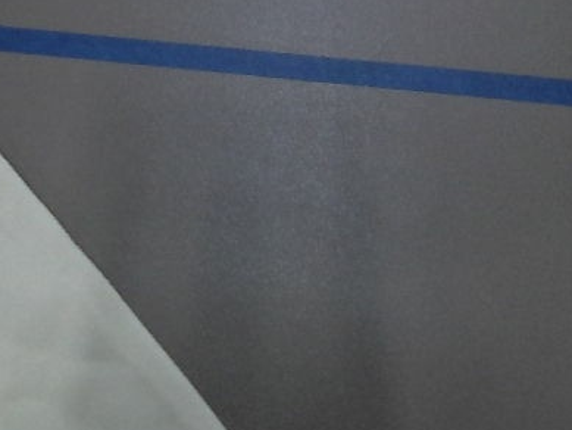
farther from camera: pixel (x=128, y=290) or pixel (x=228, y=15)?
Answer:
pixel (x=228, y=15)
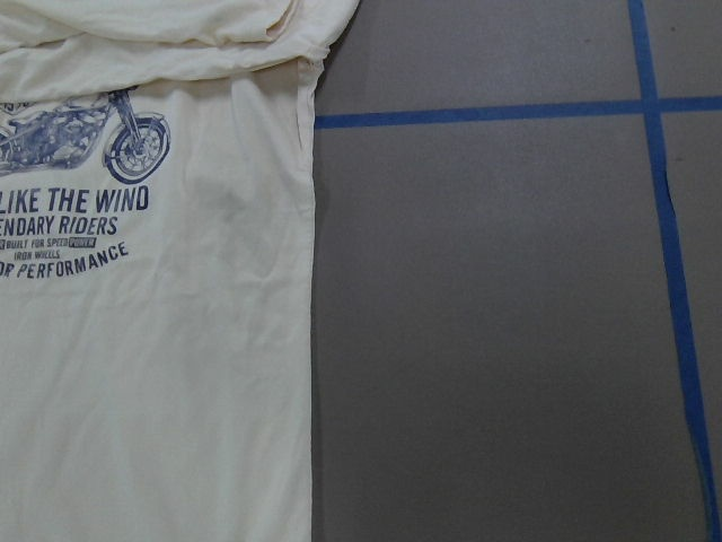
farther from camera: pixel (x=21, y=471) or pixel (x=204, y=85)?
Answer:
pixel (x=204, y=85)
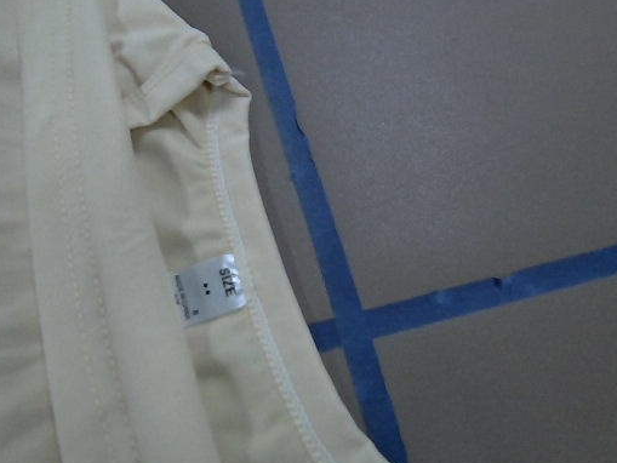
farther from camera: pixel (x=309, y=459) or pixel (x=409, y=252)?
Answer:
pixel (x=409, y=252)
